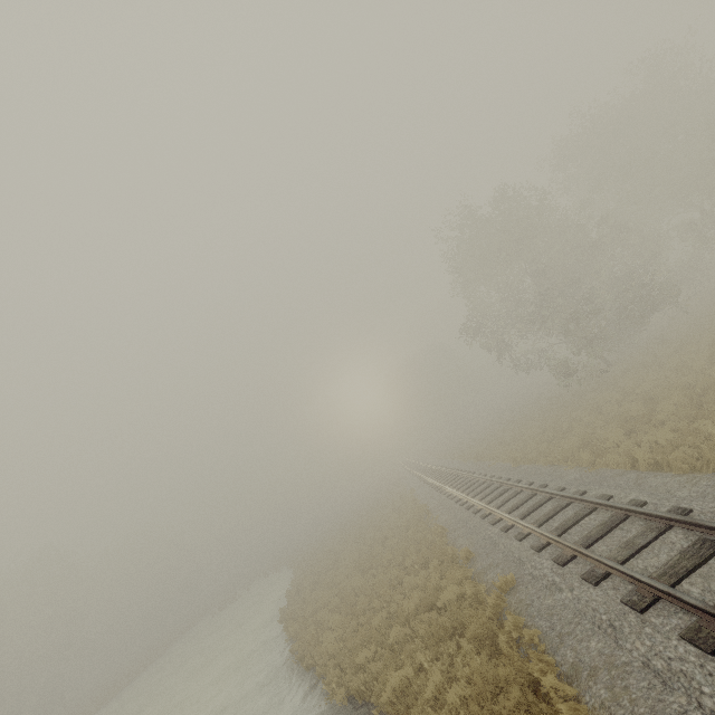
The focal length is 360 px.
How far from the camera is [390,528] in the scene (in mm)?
23297

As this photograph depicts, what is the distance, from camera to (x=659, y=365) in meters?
20.3

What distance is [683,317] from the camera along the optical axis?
2839 centimetres

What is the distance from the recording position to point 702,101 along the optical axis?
27.1 meters

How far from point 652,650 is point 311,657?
12295 mm

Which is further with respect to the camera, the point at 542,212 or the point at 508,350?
the point at 508,350

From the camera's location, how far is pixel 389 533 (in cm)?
2284

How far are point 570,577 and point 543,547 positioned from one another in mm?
1687

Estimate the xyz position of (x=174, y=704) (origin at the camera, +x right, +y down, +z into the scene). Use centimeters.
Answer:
(-1076, 2044, 2106)

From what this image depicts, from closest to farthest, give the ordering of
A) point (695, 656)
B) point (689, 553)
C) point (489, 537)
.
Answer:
1. point (695, 656)
2. point (689, 553)
3. point (489, 537)

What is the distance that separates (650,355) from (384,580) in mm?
22099

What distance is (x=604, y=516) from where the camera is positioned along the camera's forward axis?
879 centimetres

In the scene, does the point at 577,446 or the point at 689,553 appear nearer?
the point at 689,553

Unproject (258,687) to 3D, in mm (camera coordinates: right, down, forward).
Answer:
(-4092, 13664, 14797)

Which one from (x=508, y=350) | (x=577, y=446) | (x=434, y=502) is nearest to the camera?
(x=577, y=446)

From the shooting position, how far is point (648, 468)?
10633mm

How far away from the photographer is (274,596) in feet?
104

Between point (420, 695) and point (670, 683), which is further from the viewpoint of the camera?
point (420, 695)

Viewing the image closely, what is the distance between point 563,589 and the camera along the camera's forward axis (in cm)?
739
